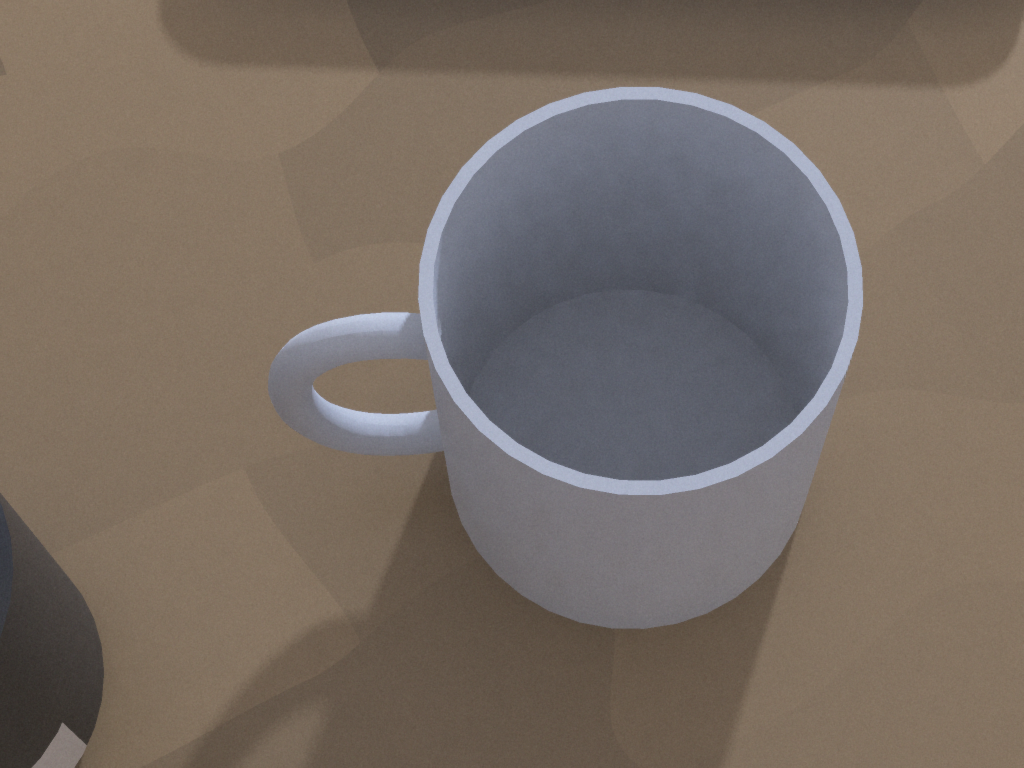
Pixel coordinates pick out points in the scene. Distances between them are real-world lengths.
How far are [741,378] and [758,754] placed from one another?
0.094m

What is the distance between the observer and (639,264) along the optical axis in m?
0.538

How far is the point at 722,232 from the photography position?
0.507 metres

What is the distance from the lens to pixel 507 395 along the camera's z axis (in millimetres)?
544

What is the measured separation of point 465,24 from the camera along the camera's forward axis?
587 mm

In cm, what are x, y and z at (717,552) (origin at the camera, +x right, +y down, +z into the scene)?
(4.5, 3.7, 47.7)

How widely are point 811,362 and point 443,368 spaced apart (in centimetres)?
10.6

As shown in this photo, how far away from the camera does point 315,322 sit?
1.828ft

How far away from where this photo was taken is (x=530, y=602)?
1.737 feet

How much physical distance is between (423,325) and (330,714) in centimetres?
12.3

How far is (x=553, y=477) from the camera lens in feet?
1.409

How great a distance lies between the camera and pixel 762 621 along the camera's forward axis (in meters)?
0.526

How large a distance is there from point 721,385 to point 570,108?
111 millimetres

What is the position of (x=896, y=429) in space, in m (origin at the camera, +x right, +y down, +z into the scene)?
(0.096, 0.011, 0.543)

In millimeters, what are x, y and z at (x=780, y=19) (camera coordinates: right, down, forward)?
(72, -98, 584)

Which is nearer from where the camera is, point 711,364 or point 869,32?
point 711,364

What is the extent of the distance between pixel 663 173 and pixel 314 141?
123 millimetres

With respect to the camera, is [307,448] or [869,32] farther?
[869,32]

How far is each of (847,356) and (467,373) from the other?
0.124 metres

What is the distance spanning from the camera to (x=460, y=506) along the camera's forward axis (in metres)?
0.520
